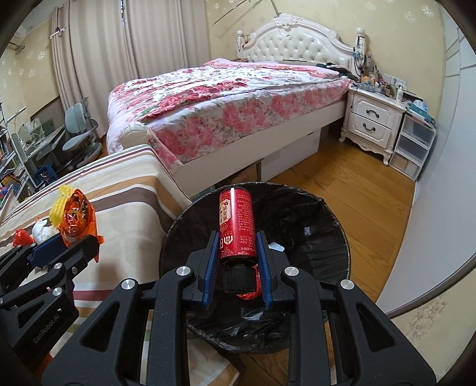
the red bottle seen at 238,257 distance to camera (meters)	0.101
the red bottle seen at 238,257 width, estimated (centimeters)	2.2
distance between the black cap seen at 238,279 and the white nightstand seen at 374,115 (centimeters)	164.6
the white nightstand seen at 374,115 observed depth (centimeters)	110.5
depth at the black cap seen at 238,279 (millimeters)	96
